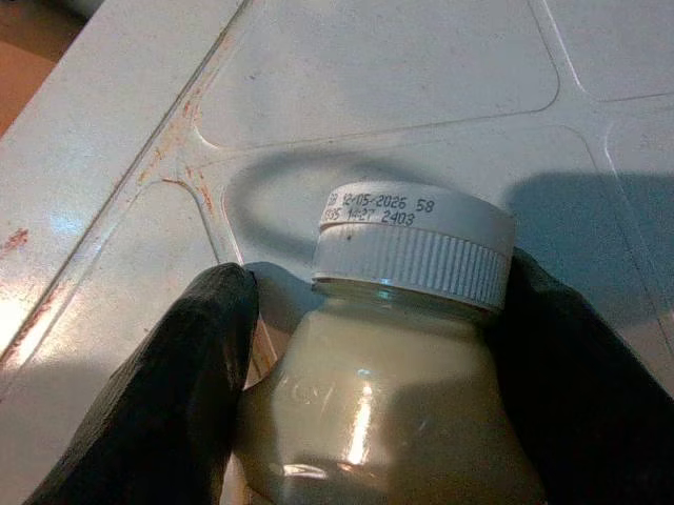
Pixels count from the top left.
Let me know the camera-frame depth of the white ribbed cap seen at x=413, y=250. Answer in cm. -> about 7.1 cm
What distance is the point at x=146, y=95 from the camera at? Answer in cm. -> about 10.8 cm
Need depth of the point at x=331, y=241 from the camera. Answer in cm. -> about 8.1 cm
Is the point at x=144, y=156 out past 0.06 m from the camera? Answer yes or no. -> yes
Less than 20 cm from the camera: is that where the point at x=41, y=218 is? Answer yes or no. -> yes
